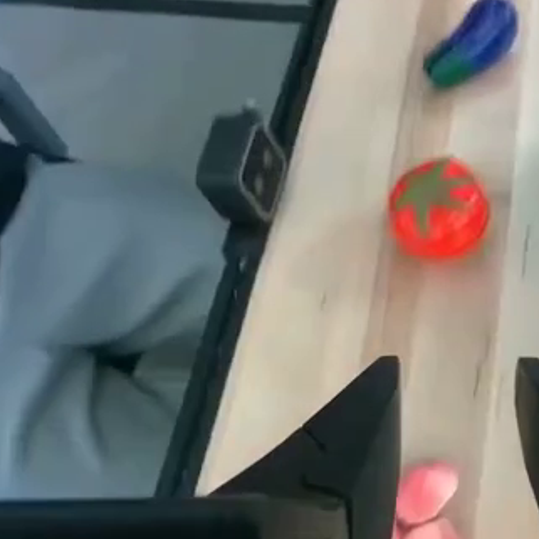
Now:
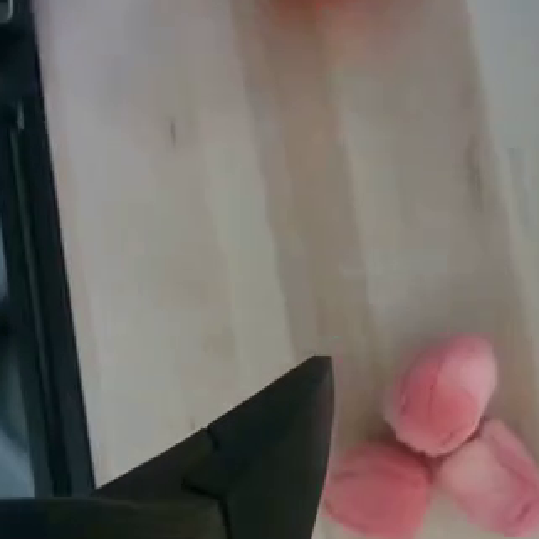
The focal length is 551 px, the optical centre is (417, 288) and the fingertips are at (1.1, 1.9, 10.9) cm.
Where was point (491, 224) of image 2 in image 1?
[478, 406]
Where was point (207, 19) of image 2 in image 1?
[363, 250]
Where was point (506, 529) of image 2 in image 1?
out of view
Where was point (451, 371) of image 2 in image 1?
[432, 479]
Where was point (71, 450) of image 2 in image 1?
[185, 481]
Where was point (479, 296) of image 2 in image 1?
[459, 445]
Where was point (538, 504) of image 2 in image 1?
out of view
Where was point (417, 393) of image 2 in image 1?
[410, 485]
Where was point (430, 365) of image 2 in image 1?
[422, 475]
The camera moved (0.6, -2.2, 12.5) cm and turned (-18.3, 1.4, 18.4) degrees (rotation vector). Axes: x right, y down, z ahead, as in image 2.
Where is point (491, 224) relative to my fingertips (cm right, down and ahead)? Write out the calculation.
In image 1: (478, 406)
Lens distortion: small
Corrected for the turn = (478, 406) rotated by (18.3, -1.4, -18.4) degrees = (470, 208)
Parallax in x = 470 - 491 = -21 px
Pixels from centre = 470 - 417 = 53 px
Depth = (focal length * move right - pixels from centre * move ahead) / parallax = (551 * 0.6 - 53 * 12.5) / (-21) = (330.6 - 662.5) / (-21) = -331.9 / (-21) = 15.8 cm
Right of the camera = (x - centre x) * depth / focal length = (491 - 417) * 15.8 / 551 = 2.1 cm
Down from the camera = (y - centre y) * depth / focal length = (224 - 288) * 15.8 / 551 = -1.8 cm
Offset = (right, down, depth) - fingertips = (2.1, -1.8, 15.8) - (1.1, 1.9, 10.9) = (1.0, -3.7, 4.9) cm
Between the fingers? no
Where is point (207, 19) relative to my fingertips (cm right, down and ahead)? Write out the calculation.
In image 1: (363, 250)
Lens distortion: small
Corrected for the turn = (363, 250) rotated by (18.3, -1.4, -18.4) degrees = (306, 89)
Parallax in x = 306 - 207 = 99 px
Pixels from centre = 306 - 417 = -111 px
Depth = (focal length * move right - pixels from centre * move ahead) / parallax = (551 * 0.6 - (-111) * 12.5) / 99 = (330.6 - (-1387.5)) / 99 = 1718.1 / 99 = 17.4 cm
Right of the camera = (x - centre x) * depth / focal length = (207 - 417) * 17.4 / 551 = -6.6 cm
Down from the camera = (y - centre y) * depth / focal length = (19 - 288) * 17.4 / 551 = -8.5 cm
Offset = (right, down, depth) - fingertips = (-6.6, -8.5, 17.4) - (1.1, 1.9, 10.9) = (-7.7, -10.4, 6.5) cm
Between the fingers? no
